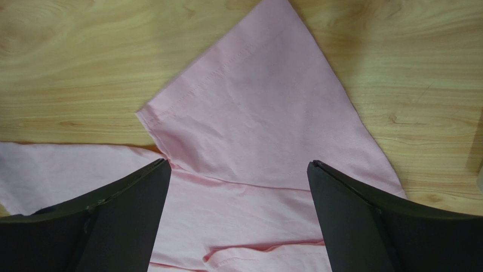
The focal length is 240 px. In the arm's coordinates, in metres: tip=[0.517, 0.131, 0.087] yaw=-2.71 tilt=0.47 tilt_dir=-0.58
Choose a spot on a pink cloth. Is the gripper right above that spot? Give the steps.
Pink cloth: pixel (252, 115)
Spot straight below the gripper: (259, 119)
Gap right in the image ~ -0.006 m
Gap up in the image ~ 0.003 m
Image right, in the arm's axes = (cos(yaw), sin(yaw)) = (cos(-2.71), sin(-2.71)) = (-0.908, -0.418)
Image up, in the arm's axes = (-sin(yaw), cos(yaw)) = (0.418, -0.908)
Move = gap right * image right + gap up * image up = -0.006 * (-0.908, -0.418) + 0.003 * (0.418, -0.908) = (0.007, 0.000) m
New position = tip + move = (0.517, 0.131) + (0.007, 0.000) = (0.524, 0.131) m
Length of the move = sqrt(0.007**2 + 0.000**2) = 0.007 m
Lined up (within 0.02 m)? 0.007 < 0.02, so yes
